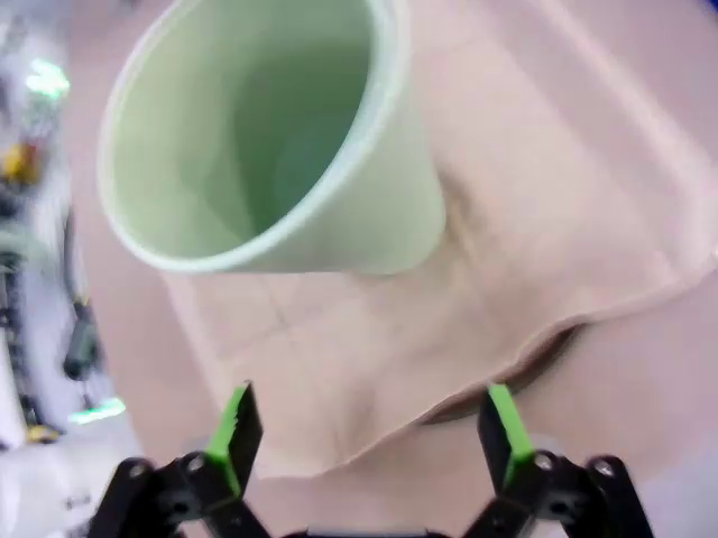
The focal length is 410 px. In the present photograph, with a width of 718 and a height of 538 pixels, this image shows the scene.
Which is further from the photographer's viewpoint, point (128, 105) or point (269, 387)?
point (269, 387)

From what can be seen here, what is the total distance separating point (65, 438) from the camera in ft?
1.212

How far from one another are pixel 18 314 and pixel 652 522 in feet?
3.472

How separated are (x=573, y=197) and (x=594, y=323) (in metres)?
0.070

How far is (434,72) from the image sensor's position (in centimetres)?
22.7

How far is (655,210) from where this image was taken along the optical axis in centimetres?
17.2

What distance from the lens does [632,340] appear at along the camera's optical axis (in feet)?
0.624

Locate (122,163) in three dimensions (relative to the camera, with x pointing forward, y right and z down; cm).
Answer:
(10.1, -7.1, -3.4)

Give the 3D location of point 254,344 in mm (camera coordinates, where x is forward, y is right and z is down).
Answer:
(249, -70, 42)

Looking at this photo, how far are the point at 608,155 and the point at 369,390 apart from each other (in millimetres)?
190

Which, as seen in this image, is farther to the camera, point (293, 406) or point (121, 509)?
point (293, 406)

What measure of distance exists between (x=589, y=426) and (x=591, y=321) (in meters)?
0.061

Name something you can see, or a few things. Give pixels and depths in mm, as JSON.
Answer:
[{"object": "pale green cup", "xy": [270, 147], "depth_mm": 169}]

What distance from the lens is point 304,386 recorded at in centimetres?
23.9

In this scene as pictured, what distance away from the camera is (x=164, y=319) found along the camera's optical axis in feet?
0.994

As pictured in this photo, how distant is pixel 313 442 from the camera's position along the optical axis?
0.231 metres

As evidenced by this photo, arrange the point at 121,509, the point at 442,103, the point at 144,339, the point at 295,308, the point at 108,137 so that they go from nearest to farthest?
the point at 121,509, the point at 108,137, the point at 442,103, the point at 295,308, the point at 144,339

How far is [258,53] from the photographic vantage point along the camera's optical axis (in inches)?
5.01
